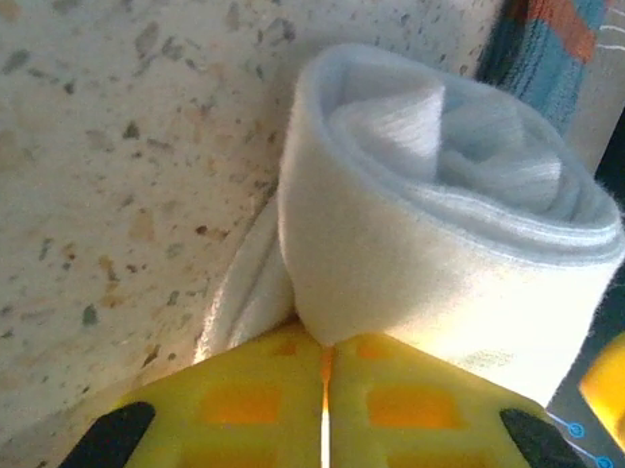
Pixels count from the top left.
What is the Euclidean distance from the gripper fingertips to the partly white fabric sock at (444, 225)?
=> Approximately 0.041 metres.
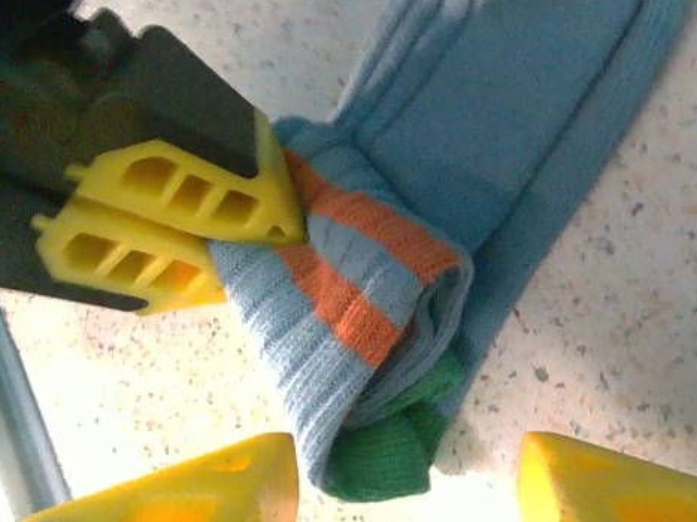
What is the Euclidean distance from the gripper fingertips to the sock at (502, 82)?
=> Approximately 0.112 metres.
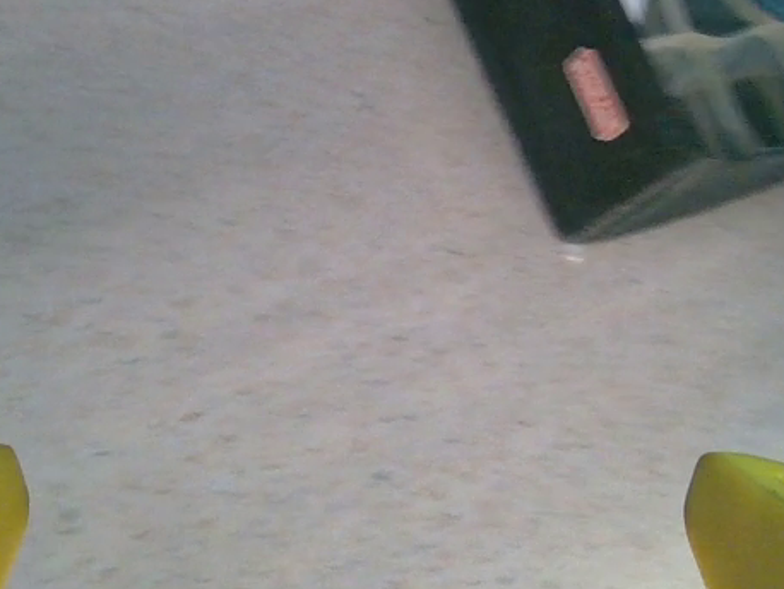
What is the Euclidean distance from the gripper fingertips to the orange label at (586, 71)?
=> Approximately 0.301 metres.
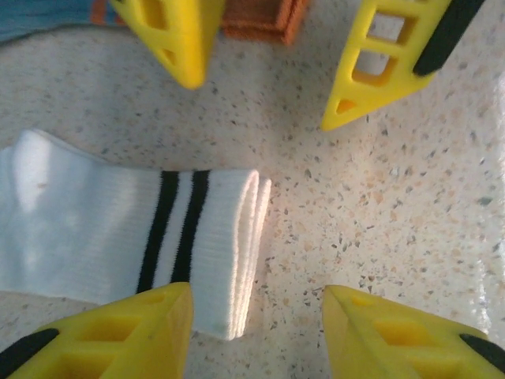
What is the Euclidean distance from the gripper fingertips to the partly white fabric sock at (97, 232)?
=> Approximately 0.117 metres.
